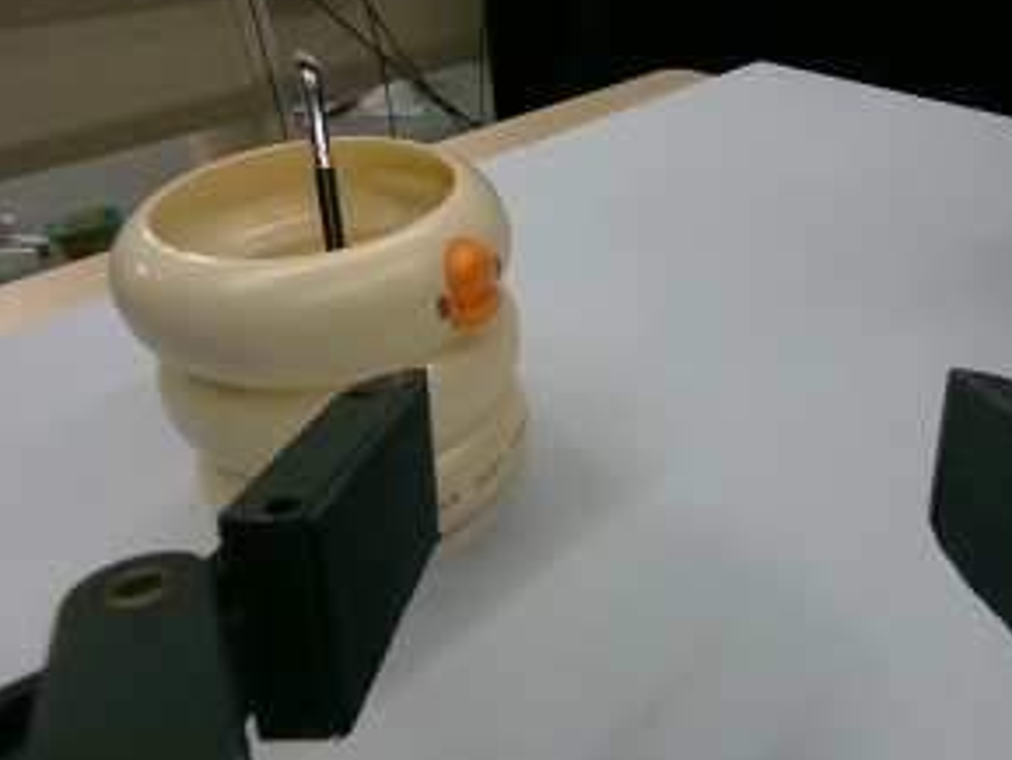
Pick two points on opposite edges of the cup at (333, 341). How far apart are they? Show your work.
Actual size: about 9.3 cm
Edge pixels: (154, 357), (520, 325)
Apparent size = sqrt((520 - 154)^2 + (357 - 325)^2) = 367 px
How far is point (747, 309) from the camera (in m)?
0.340
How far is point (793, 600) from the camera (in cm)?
21.6
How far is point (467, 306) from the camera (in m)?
0.188
